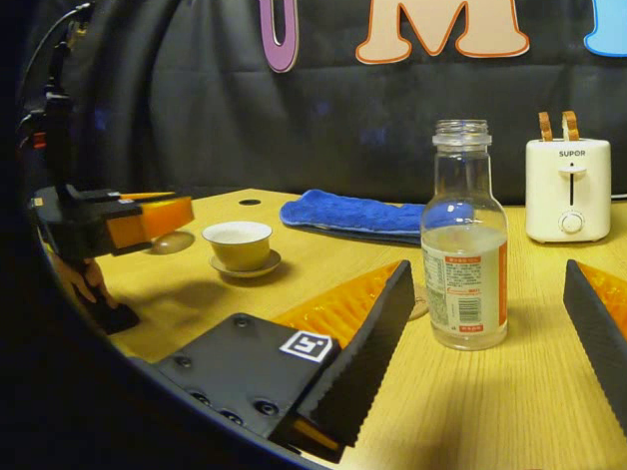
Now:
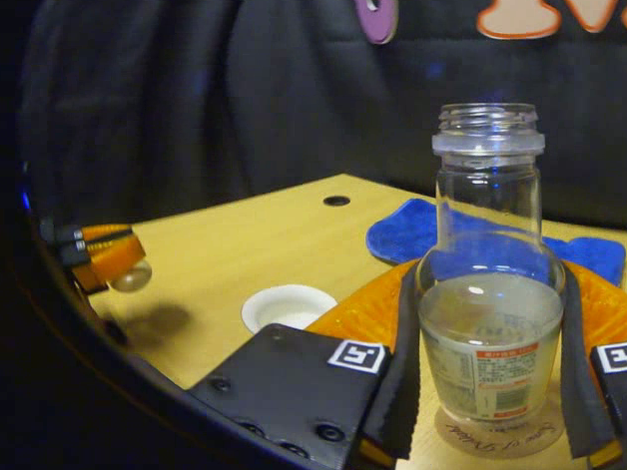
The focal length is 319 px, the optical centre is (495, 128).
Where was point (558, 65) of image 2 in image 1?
[412, 80]
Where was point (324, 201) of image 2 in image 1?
[240, 202]
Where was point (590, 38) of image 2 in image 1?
[433, 60]
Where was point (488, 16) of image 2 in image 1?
[363, 48]
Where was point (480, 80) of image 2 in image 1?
[357, 95]
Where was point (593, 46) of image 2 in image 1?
[436, 65]
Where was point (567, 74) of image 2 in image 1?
[417, 86]
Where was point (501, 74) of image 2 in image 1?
[372, 90]
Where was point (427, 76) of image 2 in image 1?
[317, 96]
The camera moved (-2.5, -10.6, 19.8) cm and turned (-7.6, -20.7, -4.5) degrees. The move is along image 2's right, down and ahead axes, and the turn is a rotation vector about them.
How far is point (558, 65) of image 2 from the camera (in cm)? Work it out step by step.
Match in image 1: (412, 80)
Lens distortion: too large to triangulate
Estimated depth ≈ 49.8 cm
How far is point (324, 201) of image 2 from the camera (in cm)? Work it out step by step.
Match in image 1: (240, 202)
Lens distortion: too large to triangulate
Estimated depth ≈ 61.7 cm
